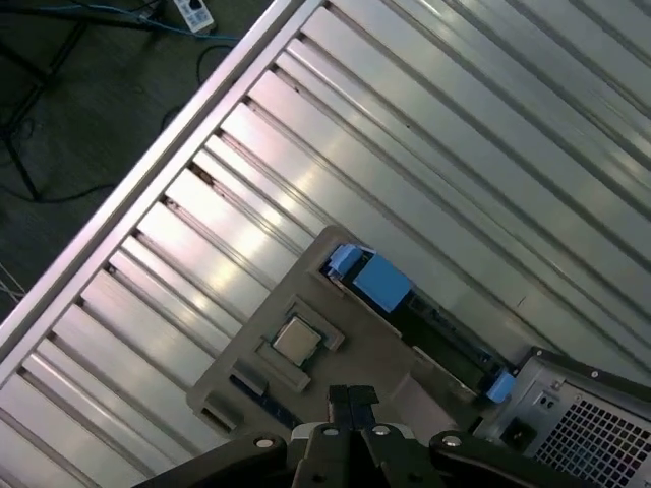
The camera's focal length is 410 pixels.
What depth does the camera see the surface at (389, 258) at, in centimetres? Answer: 37 centimetres
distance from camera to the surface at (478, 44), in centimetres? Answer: 38 centimetres
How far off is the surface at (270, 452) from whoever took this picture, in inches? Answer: 4 inches
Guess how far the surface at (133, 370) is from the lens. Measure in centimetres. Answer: 36 centimetres
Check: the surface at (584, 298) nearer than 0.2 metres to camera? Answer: no
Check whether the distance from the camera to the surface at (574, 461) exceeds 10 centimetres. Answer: yes
